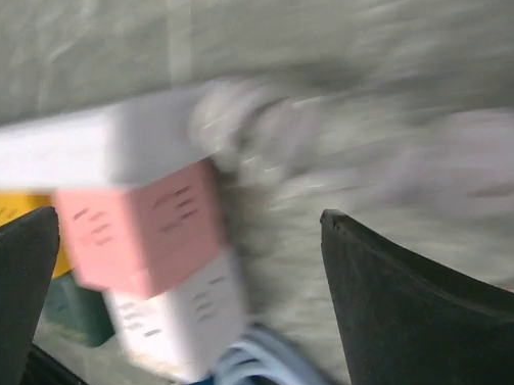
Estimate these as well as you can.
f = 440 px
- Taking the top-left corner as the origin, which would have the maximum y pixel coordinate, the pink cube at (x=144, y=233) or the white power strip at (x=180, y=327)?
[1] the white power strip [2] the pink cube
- 1
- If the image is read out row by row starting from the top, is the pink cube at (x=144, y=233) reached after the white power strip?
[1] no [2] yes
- 1
